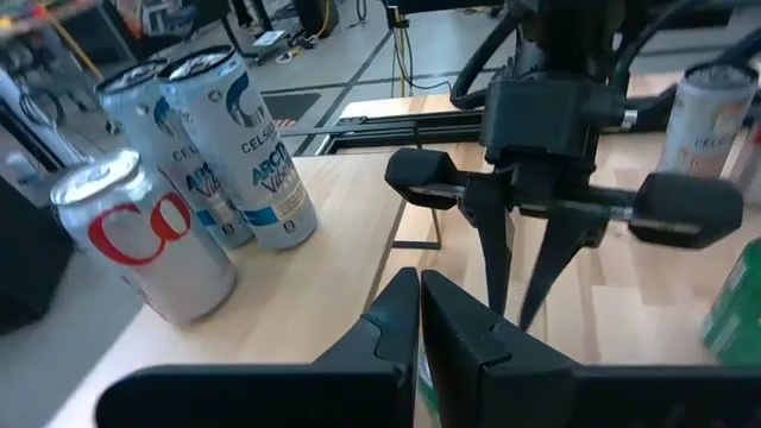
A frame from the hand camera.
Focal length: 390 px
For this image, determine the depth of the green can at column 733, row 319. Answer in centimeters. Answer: approx. 29 centimetres
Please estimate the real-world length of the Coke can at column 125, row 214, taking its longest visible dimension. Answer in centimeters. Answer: approx. 13 centimetres
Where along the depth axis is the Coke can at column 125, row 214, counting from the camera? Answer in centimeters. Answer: approx. 23 centimetres
